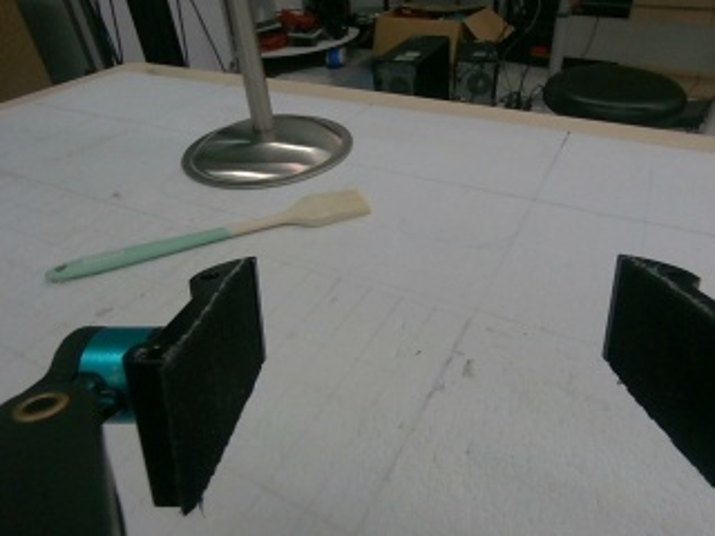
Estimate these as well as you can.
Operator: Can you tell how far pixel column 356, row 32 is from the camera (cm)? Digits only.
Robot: 305.7
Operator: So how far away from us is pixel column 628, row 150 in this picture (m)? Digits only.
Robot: 0.375
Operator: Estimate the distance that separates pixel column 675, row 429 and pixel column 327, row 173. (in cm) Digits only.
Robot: 33.2
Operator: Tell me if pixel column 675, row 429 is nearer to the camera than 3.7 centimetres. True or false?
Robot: False
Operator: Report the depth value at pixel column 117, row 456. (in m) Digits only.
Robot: 0.199
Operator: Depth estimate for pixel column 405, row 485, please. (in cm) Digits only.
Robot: 17.8
